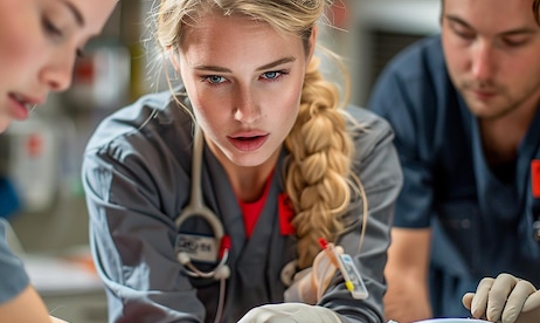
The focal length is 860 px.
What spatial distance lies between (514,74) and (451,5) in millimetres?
170

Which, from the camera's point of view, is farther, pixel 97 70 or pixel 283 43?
pixel 97 70

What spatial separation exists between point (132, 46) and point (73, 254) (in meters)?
0.87

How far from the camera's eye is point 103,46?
3466 mm

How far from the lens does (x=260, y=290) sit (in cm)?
138

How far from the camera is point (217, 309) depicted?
1352 millimetres

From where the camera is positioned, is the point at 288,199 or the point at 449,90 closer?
the point at 288,199

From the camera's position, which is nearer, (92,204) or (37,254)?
(92,204)

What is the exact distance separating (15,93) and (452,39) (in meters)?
0.97

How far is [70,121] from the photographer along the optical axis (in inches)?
137

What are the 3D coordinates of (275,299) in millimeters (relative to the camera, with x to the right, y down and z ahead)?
(8, 214, 1350)

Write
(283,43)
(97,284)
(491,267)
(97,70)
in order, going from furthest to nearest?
1. (97,70)
2. (97,284)
3. (491,267)
4. (283,43)

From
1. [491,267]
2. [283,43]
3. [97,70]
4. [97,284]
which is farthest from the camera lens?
[97,70]

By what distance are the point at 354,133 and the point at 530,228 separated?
16.2 inches

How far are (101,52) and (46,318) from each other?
2692mm

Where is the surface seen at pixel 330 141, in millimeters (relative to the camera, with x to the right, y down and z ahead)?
(98, -33, 1413)

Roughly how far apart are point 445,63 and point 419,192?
28 centimetres

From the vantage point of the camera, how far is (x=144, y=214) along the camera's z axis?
1.30m

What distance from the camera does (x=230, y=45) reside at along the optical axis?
46.8 inches

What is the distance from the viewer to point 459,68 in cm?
165

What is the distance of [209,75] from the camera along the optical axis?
48.0 inches

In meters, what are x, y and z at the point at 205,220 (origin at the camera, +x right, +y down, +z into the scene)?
(-0.10, 0.09, 1.38)

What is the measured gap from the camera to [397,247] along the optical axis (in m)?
1.72
